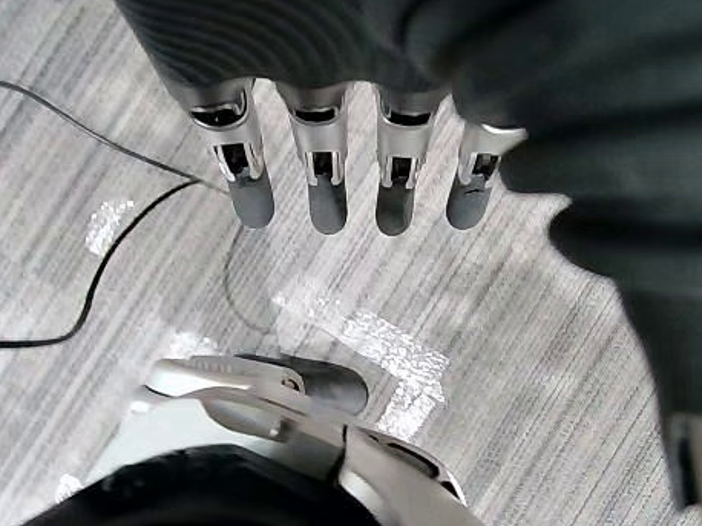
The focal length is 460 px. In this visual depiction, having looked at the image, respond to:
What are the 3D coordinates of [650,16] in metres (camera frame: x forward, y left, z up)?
(0.045, -0.028, 0.023)

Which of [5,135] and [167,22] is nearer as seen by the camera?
[167,22]

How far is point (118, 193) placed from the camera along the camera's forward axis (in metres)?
0.588

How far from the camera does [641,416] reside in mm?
648

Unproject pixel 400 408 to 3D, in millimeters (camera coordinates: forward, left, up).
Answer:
(604, -67, -195)

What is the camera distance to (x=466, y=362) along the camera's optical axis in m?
0.616

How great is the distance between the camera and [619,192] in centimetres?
5.5

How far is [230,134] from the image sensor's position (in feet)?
0.453

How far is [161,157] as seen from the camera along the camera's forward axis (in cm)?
59.5

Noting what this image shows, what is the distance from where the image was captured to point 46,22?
1.947ft

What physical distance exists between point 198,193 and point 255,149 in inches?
18.64

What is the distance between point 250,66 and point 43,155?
61.3 cm

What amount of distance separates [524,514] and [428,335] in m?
0.290

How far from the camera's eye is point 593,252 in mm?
61

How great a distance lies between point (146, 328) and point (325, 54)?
0.571 m

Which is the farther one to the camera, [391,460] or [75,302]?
[75,302]

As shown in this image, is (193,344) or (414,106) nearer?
(414,106)

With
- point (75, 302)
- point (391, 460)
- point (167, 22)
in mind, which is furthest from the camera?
point (75, 302)

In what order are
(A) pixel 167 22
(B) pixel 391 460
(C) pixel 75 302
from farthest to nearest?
(C) pixel 75 302
(B) pixel 391 460
(A) pixel 167 22

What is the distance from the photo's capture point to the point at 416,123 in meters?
0.144

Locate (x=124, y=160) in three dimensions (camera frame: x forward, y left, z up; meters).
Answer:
(0.591, 0.279, 0.125)

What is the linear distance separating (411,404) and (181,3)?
0.587 metres
